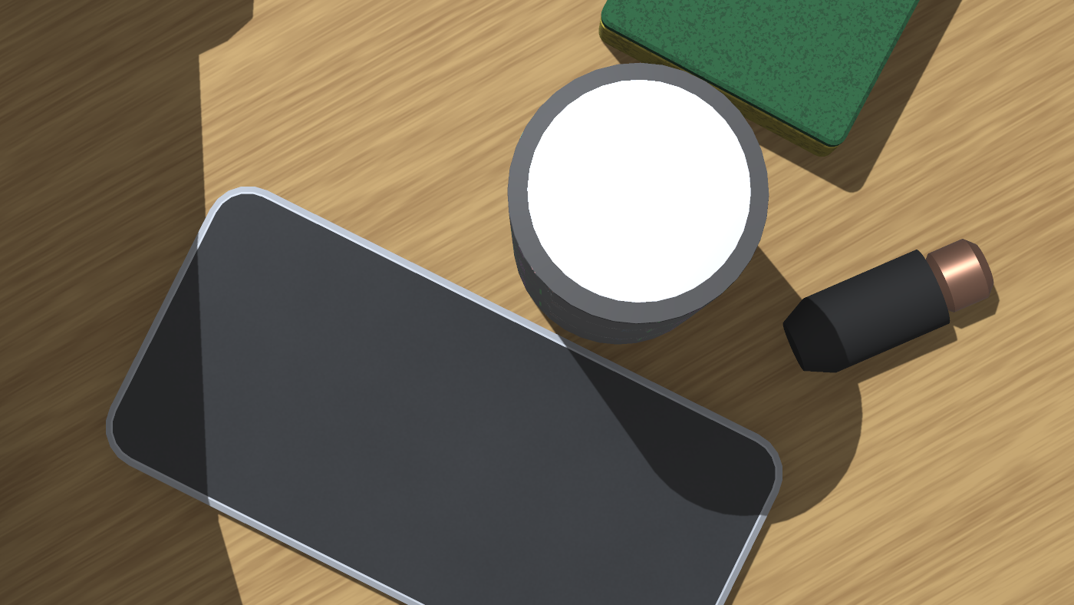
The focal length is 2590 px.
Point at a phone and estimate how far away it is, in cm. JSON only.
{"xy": [427, 429], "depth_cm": 64.4}
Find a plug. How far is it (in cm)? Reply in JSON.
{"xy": [886, 306], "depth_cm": 63.3}
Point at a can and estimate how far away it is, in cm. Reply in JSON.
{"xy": [634, 201], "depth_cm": 52.0}
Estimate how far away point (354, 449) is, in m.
0.644
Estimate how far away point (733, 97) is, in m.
0.634
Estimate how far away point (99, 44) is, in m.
0.657
